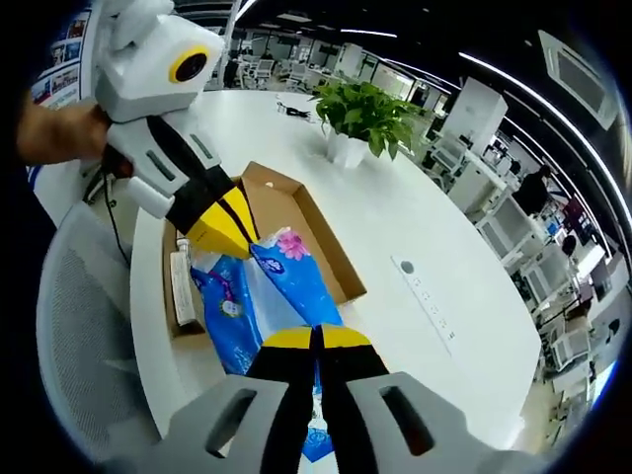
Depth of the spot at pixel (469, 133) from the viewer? approximately 376.6 centimetres
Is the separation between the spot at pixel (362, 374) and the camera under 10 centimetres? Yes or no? yes
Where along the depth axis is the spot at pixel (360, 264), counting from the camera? approximately 44.9 centimetres
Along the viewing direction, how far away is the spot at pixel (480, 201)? approximately 248.0 centimetres
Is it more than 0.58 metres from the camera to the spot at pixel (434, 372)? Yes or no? no
